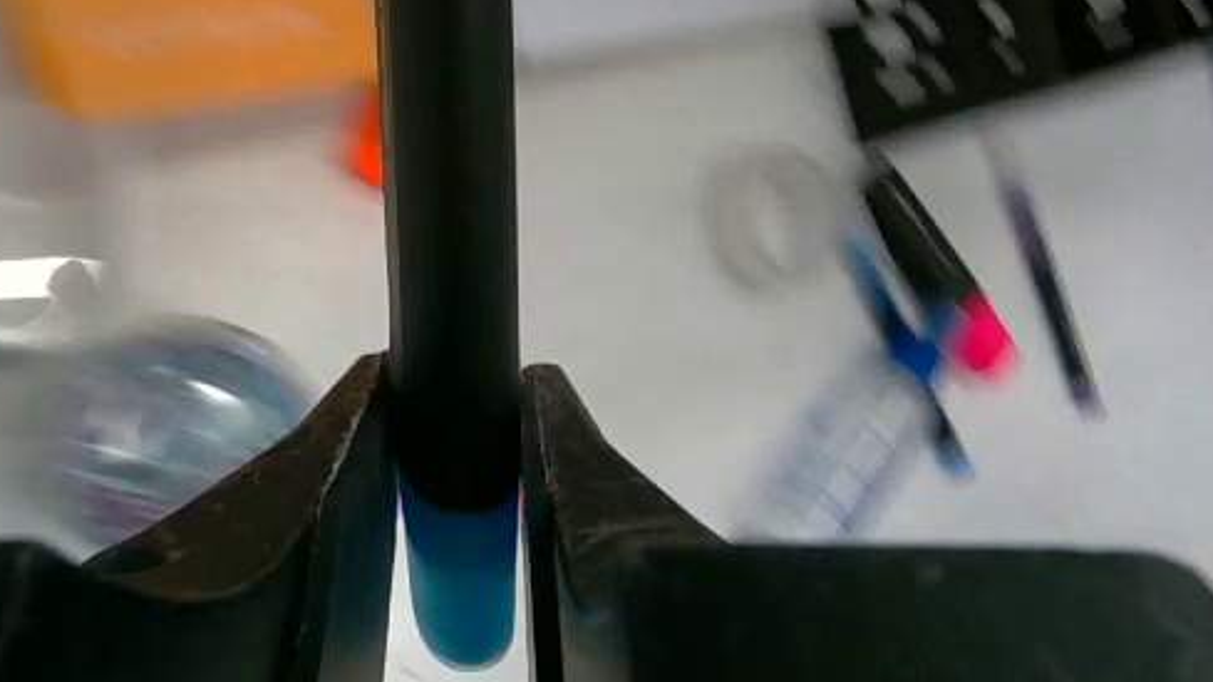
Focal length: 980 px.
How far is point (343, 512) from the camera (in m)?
0.088
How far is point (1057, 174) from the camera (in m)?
0.463
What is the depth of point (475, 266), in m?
0.113
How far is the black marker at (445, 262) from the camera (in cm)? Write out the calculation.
Real size ≈ 1.5 cm
Endpoints: (387, 264), (516, 260)
Apparent size = sqrt((516 - 387)^2 + (264 - 260)^2) = 129 px
Distance = focal length * real size / apparent size = 980 * 1.5 / 129 = 11.4 cm
